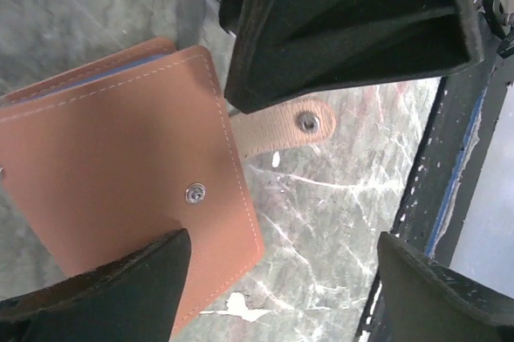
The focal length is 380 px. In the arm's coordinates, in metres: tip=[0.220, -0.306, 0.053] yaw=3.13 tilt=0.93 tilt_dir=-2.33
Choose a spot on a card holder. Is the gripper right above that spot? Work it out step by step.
Card holder: pixel (114, 152)
Going straight down, the gripper lands at: (243, 223)
Gap right in the picture ≈ -0.052 m
Gap up in the picture ≈ 0.036 m
Picture right, in the arm's axes = (cos(yaw), sin(yaw)) = (cos(3.13), sin(3.13)) = (-1.000, 0.012)
Picture up, in the arm's axes = (-sin(yaw), cos(yaw)) = (-0.012, -1.000)
Move = gap right × picture right + gap up × picture up = -0.052 × (-1.000, 0.012) + 0.036 × (-0.012, -1.000) = (0.052, -0.037) m
New position = tip + move = (0.220, -0.306) + (0.052, -0.037) = (0.272, -0.343) m
Length of the move = √(0.052² + (-0.037)²) = 0.064 m
Lined up (within 0.02 m)? 0.064 ≥ 0.02, so no
